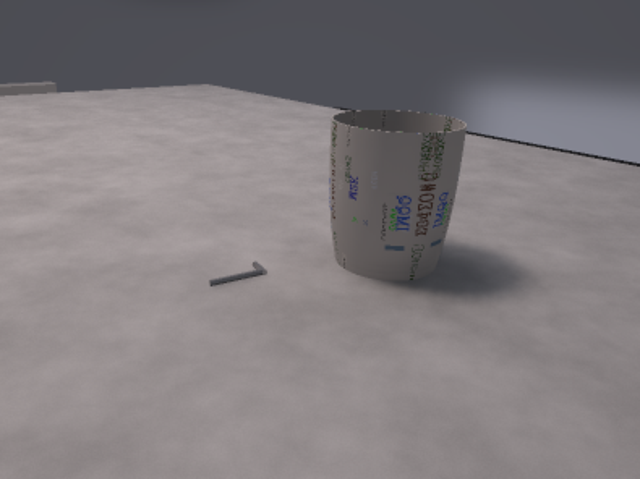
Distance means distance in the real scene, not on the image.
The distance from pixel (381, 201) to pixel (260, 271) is 10.4 cm.
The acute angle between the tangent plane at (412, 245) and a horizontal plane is 83°.
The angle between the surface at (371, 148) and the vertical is 0°.
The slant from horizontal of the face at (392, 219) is 86°.
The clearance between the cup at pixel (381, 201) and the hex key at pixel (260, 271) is 5.8 cm.
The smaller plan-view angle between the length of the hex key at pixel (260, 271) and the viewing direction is 57°.
